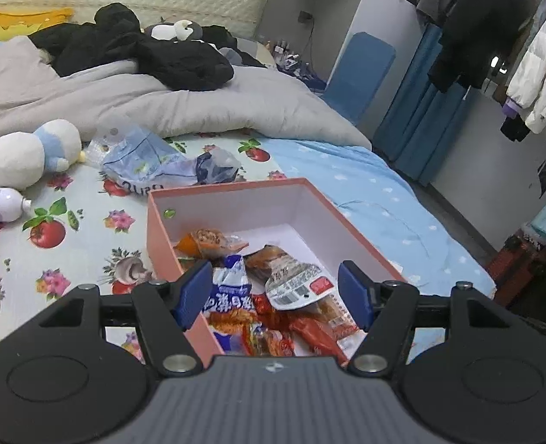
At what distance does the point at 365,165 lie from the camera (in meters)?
1.002

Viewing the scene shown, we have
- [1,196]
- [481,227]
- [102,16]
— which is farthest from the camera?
[481,227]

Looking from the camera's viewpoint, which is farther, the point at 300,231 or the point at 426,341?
the point at 300,231

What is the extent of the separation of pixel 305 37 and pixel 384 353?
2354 mm

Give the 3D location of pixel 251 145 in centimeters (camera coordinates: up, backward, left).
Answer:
(20.9, -87.5, 6.0)

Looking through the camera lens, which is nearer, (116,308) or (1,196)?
(116,308)

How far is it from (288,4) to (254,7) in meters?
0.258

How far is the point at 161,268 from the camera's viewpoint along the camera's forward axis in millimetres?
438

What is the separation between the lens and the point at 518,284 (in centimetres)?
132.1

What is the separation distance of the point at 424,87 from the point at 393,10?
66.6cm

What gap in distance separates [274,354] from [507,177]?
2186mm

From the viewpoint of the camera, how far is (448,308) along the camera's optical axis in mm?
88

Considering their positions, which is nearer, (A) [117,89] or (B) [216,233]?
(B) [216,233]

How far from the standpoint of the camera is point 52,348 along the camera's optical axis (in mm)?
57

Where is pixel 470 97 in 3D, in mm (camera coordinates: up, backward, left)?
(838, -1838, -1392)

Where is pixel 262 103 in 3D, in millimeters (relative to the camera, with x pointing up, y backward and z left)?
(349, -915, 33)

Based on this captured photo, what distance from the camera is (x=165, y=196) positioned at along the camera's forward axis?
472 mm

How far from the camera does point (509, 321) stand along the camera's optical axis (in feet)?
0.220

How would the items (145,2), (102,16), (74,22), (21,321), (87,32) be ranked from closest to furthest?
(21,321) < (87,32) < (102,16) < (74,22) < (145,2)

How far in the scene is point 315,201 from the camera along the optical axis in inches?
23.42

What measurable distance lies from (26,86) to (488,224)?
264.6 cm

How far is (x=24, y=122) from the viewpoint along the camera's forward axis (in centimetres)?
52.5

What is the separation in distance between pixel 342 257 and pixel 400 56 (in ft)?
6.936
